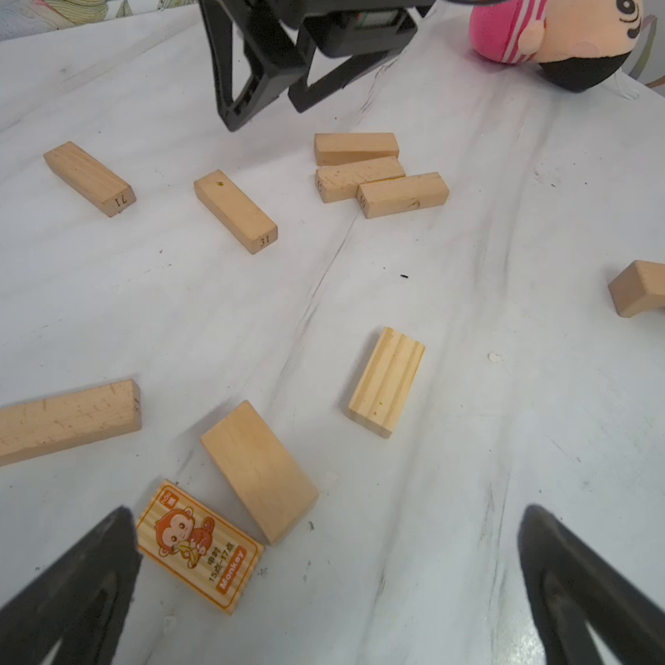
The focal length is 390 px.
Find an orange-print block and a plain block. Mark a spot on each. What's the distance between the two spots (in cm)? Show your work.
Orange-print block: pixel (186, 538), depth ≈ 18.5 cm
Plain block: pixel (40, 427), depth ≈ 20.5 cm
Offset in the image plane ≈ 9.5 cm
Depth offset = 20.5 - 18.5 = 2.0 cm
Distance = √(offset in the image plane² + depth offset²) = √(9.5² + 2.0²) = 9.7 cm
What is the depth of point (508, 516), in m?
0.218
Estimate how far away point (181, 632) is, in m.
0.179
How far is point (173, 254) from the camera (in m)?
0.289
